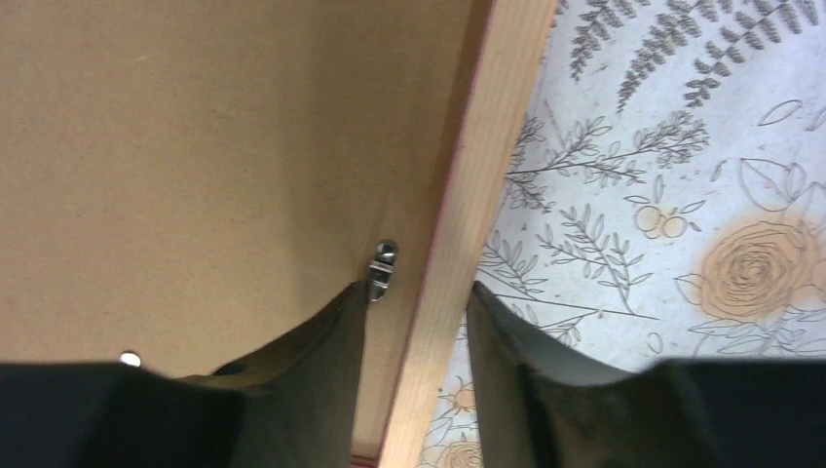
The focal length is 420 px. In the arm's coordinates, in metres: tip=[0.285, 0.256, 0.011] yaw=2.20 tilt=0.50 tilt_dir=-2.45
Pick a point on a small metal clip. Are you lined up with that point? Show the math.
Small metal clip: at (380, 272)
Going straight down, the gripper lands at: (414, 290)
Offset right in the picture: about -0.013 m
Offset up in the picture: about 0.004 m
Picture right, in the arm's axes = (cos(yaw), sin(yaw)) = (cos(2.20), sin(2.20)) = (-0.589, 0.808)
Picture up, in the arm's axes = (-sin(yaw), cos(yaw)) = (-0.808, -0.589)
Move = offset right * picture right + offset up * picture up = -0.013 * (-0.589, 0.808) + 0.004 * (-0.808, -0.589) = (0.004, -0.013) m
Target = tip + move = (0.285, 0.256) + (0.004, -0.013) = (0.289, 0.243) m
Distance to move = sqrt(0.004^2 + (-0.013)^2) = 0.014 m
Lined up (within 0.02 m)? 0.014 < 0.02, so yes
